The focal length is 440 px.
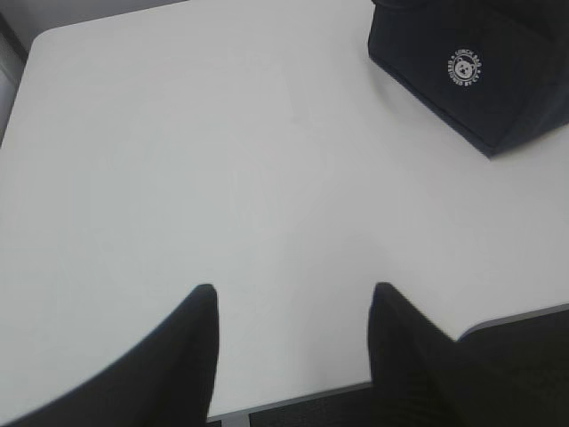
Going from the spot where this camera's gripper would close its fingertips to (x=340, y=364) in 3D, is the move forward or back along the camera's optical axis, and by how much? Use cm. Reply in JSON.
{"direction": "forward", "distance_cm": 20.9}

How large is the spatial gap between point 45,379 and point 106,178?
0.205 meters

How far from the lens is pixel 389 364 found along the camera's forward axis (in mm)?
99

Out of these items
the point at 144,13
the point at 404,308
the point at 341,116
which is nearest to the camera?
the point at 404,308

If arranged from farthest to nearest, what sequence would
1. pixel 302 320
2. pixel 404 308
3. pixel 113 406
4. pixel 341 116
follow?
pixel 341 116, pixel 302 320, pixel 404 308, pixel 113 406

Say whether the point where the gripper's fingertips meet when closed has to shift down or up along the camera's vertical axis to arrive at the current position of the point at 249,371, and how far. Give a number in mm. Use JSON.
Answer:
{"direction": "down", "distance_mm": 95}

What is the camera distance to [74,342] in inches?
14.31

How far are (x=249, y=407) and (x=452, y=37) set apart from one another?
354mm

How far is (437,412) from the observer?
0.072 metres

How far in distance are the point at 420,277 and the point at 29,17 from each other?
67.1cm

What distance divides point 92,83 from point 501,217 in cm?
51.0

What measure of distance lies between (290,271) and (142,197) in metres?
0.178

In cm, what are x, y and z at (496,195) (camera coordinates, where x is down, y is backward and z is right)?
(-0.4, -40.3, 19.4)

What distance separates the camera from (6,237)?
1.435 ft

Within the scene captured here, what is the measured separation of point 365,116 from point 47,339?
0.374m

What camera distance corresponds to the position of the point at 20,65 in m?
0.649

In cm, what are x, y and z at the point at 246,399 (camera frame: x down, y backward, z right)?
(14.6, -32.1, -2.7)

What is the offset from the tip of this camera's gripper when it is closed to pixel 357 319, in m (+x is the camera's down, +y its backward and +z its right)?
(0.060, -0.228, 0.056)

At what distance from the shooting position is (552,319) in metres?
0.336

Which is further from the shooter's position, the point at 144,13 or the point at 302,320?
the point at 144,13

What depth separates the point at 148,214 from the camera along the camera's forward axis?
43.5cm

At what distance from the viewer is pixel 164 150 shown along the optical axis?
48.7 centimetres

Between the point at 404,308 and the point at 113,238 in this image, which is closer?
the point at 404,308

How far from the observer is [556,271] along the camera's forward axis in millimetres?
354

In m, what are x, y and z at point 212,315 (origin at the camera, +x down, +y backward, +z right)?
(0.029, -0.111, -0.018)

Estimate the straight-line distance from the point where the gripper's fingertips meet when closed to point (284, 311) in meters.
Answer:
0.246

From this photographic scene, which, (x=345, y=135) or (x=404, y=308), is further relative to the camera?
(x=345, y=135)
